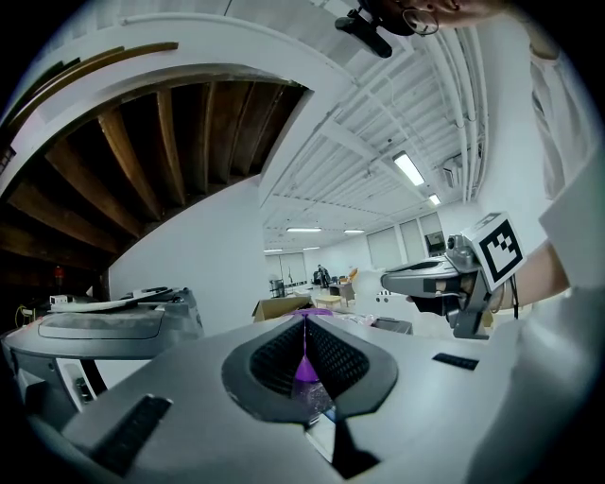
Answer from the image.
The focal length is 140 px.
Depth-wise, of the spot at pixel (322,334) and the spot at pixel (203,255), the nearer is the spot at pixel (322,334).
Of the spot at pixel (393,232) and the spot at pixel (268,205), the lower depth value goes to the spot at pixel (268,205).
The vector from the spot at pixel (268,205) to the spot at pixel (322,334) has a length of 3.05 m.
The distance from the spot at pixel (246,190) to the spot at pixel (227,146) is 0.77 m.
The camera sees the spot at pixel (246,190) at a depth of 1.78 m.
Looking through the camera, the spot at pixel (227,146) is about 1.03 m away.
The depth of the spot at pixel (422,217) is 4.16 m.
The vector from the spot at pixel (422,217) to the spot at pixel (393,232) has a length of 1.22 m.
